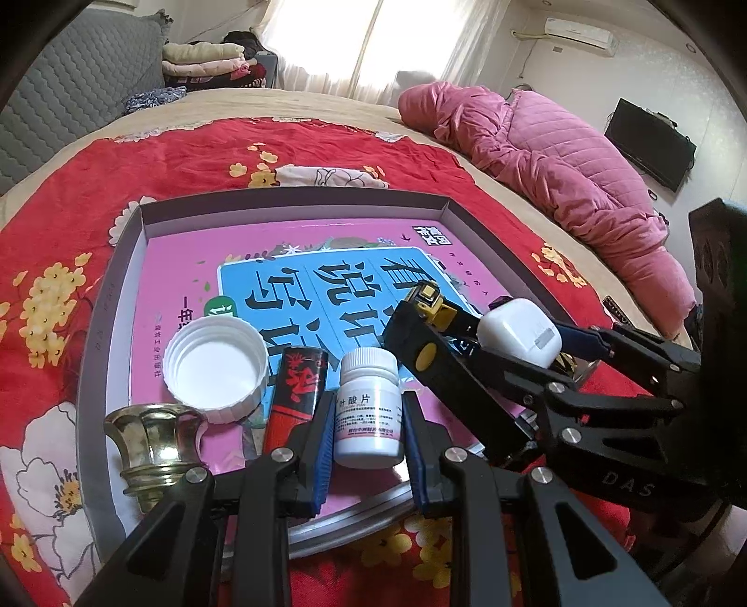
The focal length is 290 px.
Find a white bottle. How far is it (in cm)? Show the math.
Pixel: (369, 399)
Edges: (336, 408), (401, 408)
Size in pixels = 401 - 336 = 65 px
True size: about 2.5 cm
Distance from the camera = focal length * true size / size in pixels = 290 * 2.5 / 65 = 11.2 cm
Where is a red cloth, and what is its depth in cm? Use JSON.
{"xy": [175, 157], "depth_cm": 27.8}
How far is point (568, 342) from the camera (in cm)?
14.7
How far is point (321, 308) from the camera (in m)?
0.169
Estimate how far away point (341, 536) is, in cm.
7.0
